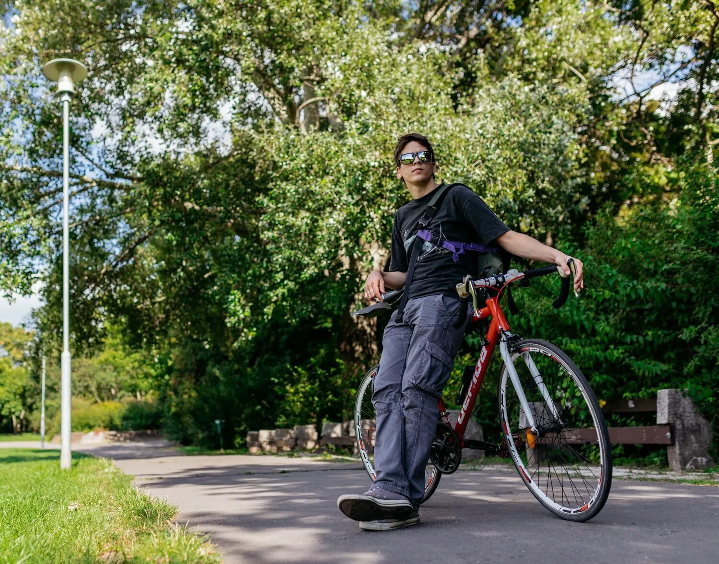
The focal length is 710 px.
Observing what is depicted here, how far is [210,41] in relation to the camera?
12617 millimetres

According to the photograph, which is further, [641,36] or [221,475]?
[641,36]

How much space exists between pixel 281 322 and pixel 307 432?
3.76 metres

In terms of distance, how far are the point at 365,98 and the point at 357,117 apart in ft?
1.09

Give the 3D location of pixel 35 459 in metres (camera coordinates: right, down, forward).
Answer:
(-6.62, 3.63, 14.55)

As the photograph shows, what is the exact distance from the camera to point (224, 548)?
3.03m

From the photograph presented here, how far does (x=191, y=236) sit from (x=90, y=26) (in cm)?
536

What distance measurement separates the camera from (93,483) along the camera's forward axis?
611 cm

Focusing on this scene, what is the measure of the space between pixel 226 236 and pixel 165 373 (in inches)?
614

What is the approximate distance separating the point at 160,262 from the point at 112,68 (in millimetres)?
4526

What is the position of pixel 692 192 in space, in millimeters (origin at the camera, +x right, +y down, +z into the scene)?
(3208, -866, 6852)

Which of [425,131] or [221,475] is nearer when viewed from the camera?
[221,475]

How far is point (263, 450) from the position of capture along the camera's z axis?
14.4 meters

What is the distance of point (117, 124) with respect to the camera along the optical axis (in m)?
15.5

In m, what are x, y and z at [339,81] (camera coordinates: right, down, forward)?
(-0.34, -3.39, 12.02)

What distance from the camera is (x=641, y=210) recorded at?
8.21m

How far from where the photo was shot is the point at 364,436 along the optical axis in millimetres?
4766

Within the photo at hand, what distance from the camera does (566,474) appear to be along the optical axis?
11.4ft

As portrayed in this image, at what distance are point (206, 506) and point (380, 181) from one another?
6851 millimetres

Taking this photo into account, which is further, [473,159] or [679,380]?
[473,159]

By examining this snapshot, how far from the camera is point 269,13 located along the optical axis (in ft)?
41.8

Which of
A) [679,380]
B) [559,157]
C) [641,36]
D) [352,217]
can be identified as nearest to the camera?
[679,380]

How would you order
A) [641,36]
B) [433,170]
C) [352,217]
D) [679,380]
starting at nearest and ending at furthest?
[433,170] < [679,380] < [352,217] < [641,36]
